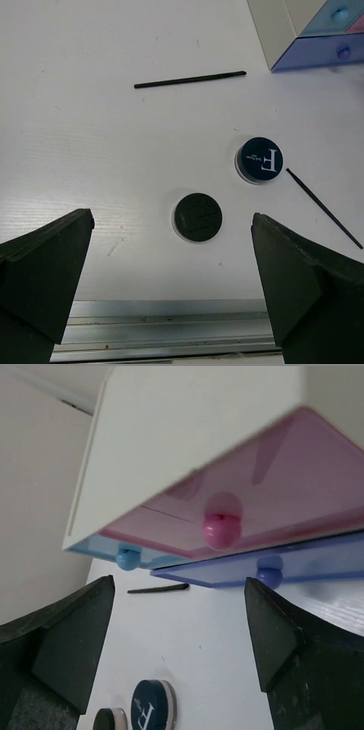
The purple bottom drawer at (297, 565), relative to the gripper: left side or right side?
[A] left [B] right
B
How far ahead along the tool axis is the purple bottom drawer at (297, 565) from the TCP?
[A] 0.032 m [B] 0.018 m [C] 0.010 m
A
